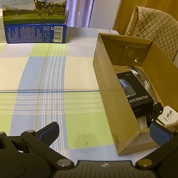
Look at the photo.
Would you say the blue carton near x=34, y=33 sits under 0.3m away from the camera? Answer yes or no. no
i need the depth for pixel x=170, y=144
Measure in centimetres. around 7.0cm
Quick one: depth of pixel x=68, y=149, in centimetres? around 29.2cm
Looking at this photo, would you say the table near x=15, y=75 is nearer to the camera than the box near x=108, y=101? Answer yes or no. no
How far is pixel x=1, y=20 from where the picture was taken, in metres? around 0.453m
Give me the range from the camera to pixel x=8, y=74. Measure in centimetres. around 41.9cm
